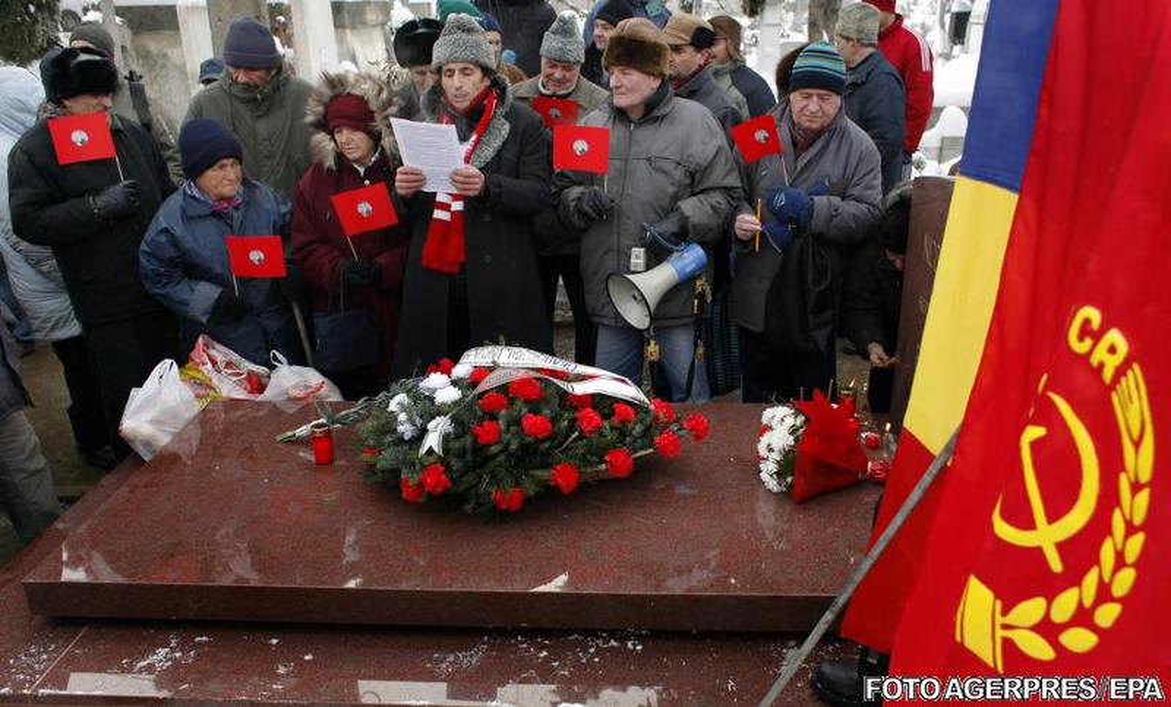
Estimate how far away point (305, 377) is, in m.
4.219
